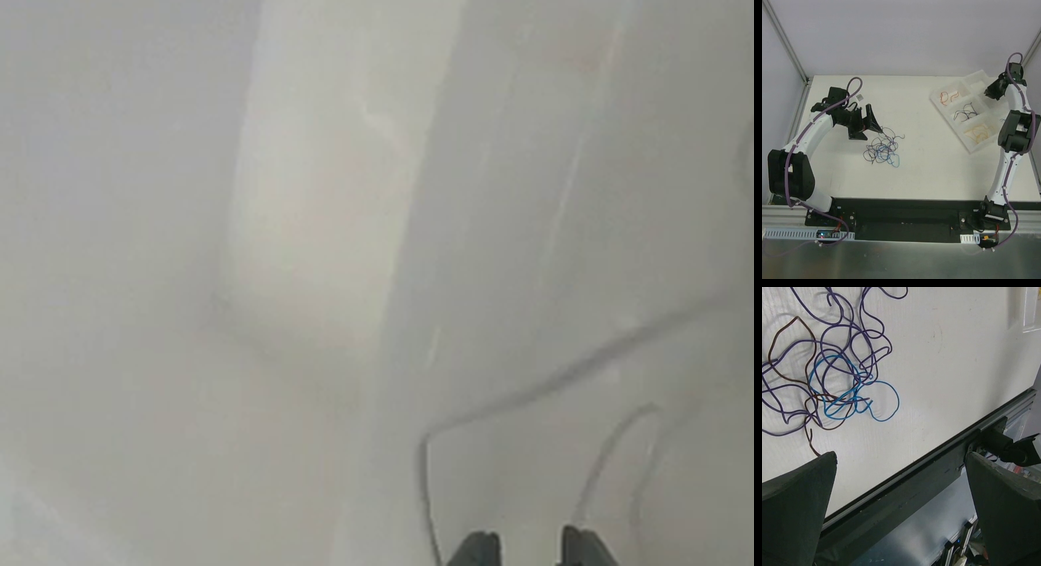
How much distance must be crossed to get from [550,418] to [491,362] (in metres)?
0.02

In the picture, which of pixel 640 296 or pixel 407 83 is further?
pixel 407 83

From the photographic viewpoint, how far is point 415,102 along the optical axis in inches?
8.90

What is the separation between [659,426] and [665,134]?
57mm

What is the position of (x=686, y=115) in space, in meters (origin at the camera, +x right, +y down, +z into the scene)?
(0.056, -0.030, 0.185)

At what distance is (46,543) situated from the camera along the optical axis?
0.682ft

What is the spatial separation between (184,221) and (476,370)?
7.6 cm

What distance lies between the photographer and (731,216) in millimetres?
184

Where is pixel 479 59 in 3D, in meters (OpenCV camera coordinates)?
(0.021, -0.044, 0.214)

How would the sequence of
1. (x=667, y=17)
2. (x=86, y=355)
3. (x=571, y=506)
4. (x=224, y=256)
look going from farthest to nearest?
(x=224, y=256), (x=86, y=355), (x=571, y=506), (x=667, y=17)

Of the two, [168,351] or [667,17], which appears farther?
[168,351]

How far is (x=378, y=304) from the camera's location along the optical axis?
242 mm

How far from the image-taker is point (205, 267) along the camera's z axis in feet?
0.86

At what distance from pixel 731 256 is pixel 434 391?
0.08 meters

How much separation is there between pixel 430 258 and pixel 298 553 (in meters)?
0.07

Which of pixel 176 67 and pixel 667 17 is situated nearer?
pixel 667 17

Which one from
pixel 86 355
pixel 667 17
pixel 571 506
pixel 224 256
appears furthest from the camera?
pixel 224 256

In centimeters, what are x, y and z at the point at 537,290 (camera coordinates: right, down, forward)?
(3.3, 0.2, 21.4)

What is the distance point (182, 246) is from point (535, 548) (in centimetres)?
10.7

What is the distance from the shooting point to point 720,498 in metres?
0.20

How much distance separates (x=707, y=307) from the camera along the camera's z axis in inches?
7.50

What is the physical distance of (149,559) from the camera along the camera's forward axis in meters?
0.19

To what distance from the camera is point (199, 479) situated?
21.4cm
